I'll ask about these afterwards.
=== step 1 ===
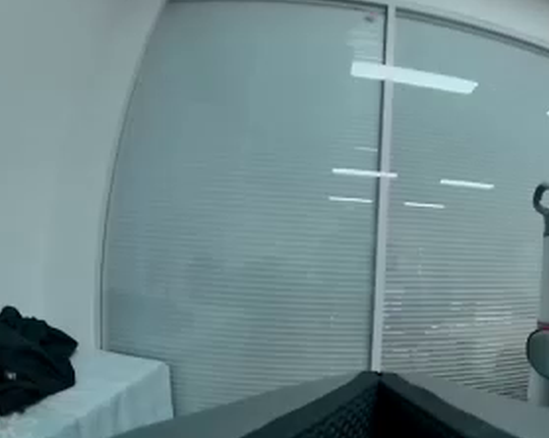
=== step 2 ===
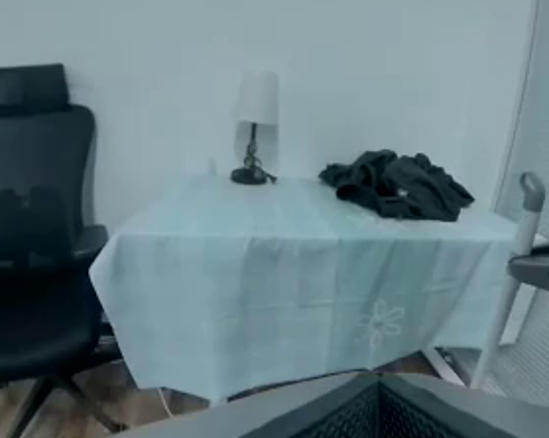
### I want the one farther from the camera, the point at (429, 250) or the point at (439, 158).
the point at (439, 158)

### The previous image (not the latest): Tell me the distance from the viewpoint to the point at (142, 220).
roughly 119.1 centimeters

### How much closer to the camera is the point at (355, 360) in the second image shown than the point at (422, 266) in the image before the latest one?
25.0 centimeters

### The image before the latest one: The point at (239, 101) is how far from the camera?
roughly 121.2 centimeters

